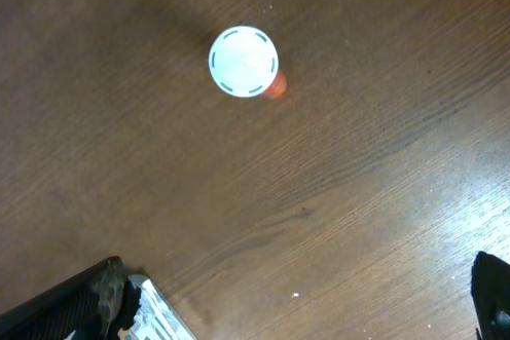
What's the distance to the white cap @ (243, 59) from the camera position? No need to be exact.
17 centimeters
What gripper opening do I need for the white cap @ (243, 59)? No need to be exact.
3 centimeters
